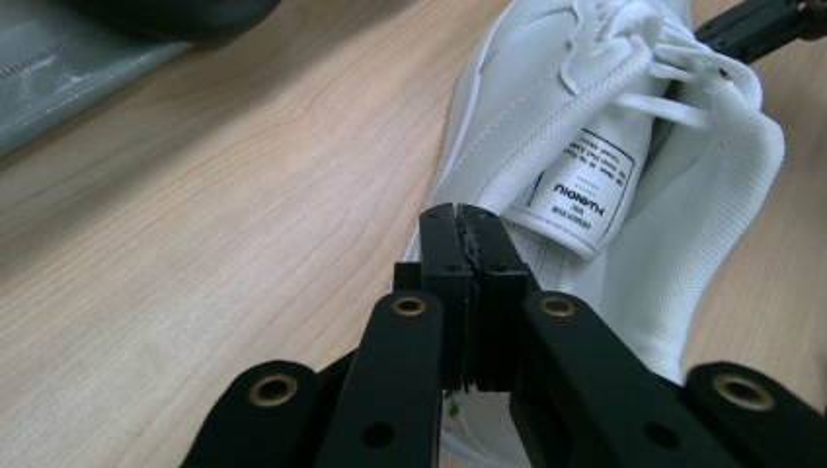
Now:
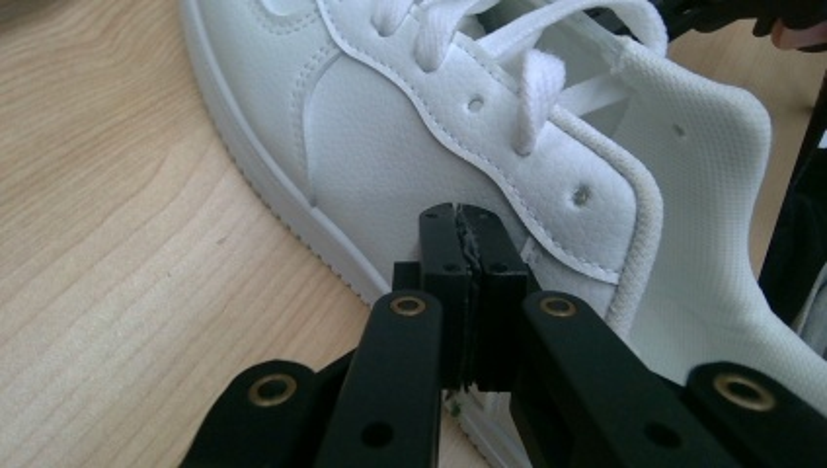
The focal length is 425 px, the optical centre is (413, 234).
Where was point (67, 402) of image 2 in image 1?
hidden
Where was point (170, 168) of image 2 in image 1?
[354, 217]
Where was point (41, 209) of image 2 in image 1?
[267, 246]
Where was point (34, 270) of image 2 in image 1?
[263, 293]
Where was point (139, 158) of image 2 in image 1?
[332, 209]
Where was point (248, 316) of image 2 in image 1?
hidden
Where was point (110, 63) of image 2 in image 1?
[310, 134]
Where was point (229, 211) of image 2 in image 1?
[397, 252]
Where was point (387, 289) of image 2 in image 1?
hidden
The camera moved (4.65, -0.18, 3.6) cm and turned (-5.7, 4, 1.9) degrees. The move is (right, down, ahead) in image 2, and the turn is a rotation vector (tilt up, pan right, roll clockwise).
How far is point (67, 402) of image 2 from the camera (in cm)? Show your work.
Match in image 1: hidden, so can't triangulate
Depth by eye ≈ 12.5 cm
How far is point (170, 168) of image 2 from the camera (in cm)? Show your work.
Match in image 1: (354, 217)
Lens distortion: small
Without the rotation = (354, 217) rotated by (5.7, -4, -1.9) degrees = (321, 176)
Shift in x = 321 − 170 = 151 px
Pixels from centre = 321 − 413 = -92 px
Depth = (focal length × move right − pixels from centre × move ahead) ÷ shift = (425 × 4.65 − (-92) × 3.6) ÷ 151 = (1976.25 − (-331.2)) ÷ 151 = 2307.45 ÷ 151 = 15.3 cm
